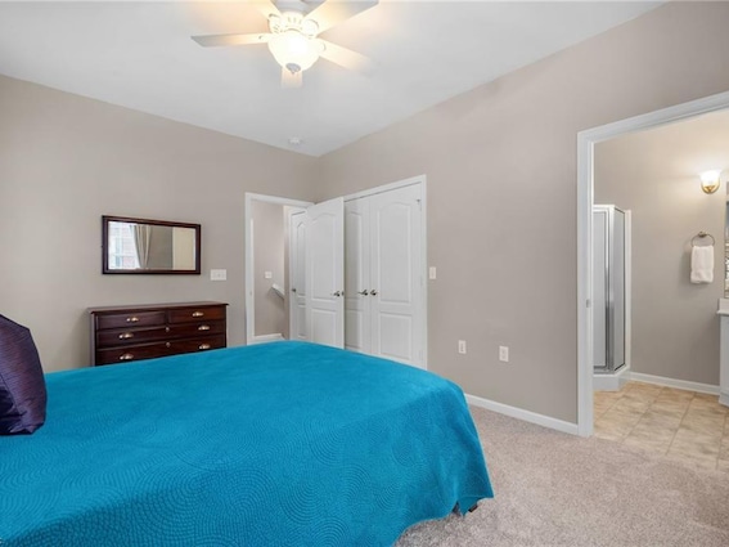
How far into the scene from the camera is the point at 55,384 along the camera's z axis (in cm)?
164

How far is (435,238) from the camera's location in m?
3.52

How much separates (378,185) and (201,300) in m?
2.24

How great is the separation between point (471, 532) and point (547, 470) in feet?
2.49

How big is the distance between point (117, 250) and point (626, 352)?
204 inches

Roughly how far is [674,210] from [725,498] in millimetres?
2935

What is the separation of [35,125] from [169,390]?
293 centimetres

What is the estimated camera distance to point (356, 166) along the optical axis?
4.38 metres

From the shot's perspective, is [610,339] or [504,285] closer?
[504,285]

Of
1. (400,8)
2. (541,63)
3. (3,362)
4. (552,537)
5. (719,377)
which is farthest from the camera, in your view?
(719,377)

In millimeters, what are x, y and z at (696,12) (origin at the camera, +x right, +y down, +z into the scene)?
(1883, -1481, 2083)

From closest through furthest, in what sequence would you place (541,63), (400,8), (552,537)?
1. (552,537)
2. (400,8)
3. (541,63)

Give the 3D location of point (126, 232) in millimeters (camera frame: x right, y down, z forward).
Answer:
(-2193, -380, 3473)

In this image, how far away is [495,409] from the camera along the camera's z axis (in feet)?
9.95

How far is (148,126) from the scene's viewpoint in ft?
11.8

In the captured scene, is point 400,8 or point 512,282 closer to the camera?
point 400,8

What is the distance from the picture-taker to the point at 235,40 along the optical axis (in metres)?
2.11

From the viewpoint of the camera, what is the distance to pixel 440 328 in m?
3.48

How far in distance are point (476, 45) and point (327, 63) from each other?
108 centimetres

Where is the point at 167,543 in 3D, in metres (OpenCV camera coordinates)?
(-0.46, 0.63, 0.87)

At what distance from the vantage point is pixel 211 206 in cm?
400

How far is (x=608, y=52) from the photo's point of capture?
243 centimetres

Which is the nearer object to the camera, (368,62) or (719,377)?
(368,62)
